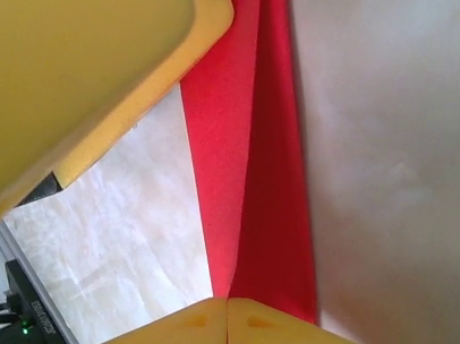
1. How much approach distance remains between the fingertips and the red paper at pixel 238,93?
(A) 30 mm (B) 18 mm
A
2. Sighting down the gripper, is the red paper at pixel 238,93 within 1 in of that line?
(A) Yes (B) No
B
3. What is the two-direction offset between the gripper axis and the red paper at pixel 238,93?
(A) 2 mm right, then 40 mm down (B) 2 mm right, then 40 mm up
B
